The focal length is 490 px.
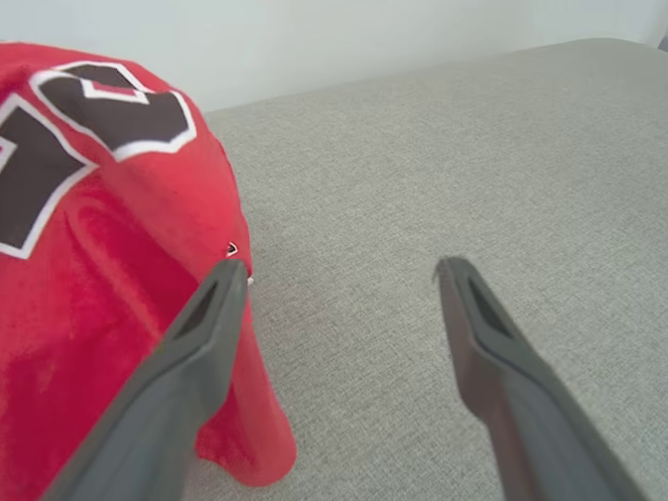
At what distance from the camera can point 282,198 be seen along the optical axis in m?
0.293

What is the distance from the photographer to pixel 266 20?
51.8cm

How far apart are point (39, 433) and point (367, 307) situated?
14.9 centimetres

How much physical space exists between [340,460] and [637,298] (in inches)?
7.62

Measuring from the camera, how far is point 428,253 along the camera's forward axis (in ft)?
0.907

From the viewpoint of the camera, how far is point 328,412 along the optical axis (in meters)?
0.204

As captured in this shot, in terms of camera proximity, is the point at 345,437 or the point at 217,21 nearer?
the point at 345,437

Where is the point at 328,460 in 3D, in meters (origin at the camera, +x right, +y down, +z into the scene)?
(-0.002, 0.081, 0.191)

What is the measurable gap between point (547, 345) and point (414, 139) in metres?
0.180

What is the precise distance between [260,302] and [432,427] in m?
0.095

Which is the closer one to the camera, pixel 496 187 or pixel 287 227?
pixel 287 227

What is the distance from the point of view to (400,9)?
0.591 metres

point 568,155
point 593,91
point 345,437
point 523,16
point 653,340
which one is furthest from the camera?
point 523,16

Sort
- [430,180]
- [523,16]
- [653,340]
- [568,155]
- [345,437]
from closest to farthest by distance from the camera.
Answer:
[345,437]
[653,340]
[430,180]
[568,155]
[523,16]

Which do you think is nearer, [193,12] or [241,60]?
[193,12]

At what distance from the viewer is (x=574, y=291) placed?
271 mm

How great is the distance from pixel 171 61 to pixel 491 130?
33.2 centimetres

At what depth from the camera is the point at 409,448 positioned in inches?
7.86

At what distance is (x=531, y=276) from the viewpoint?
0.275m

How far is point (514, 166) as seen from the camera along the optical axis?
1.151 feet

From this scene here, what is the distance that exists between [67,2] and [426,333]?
42.7 centimetres

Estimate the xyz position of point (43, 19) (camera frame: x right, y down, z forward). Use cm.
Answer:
(-25.9, -20.7, 42.1)

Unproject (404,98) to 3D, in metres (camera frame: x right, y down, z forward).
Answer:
(0.059, -0.126, 0.404)
